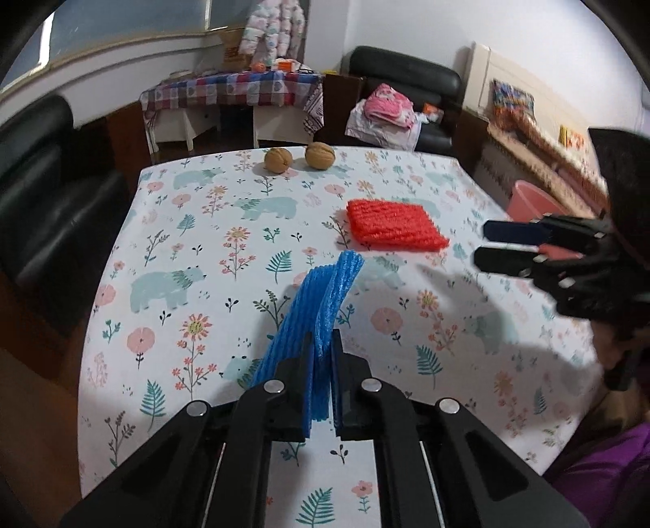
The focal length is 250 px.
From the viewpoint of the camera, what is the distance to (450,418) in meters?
0.059

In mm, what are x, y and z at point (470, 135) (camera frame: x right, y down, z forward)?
(792, -755, 1019)

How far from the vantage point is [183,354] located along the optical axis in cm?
13.5

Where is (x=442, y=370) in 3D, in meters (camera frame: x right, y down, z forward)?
(0.081, 0.064, 0.148)

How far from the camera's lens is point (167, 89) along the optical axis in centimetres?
105.4

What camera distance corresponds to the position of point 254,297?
17.2 centimetres

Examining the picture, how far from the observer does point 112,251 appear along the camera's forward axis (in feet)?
0.562

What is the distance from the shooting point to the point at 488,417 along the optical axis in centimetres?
12.3

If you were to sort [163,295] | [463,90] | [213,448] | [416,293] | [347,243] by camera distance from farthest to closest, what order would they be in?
[463,90] → [347,243] → [416,293] → [163,295] → [213,448]

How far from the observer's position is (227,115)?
1.627m

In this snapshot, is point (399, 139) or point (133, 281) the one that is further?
point (399, 139)

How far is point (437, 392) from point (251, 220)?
210 millimetres

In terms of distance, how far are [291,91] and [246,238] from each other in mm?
1314

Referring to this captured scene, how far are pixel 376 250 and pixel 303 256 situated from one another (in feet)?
0.215

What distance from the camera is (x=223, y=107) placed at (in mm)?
1566

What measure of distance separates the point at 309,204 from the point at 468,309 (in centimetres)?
18.3
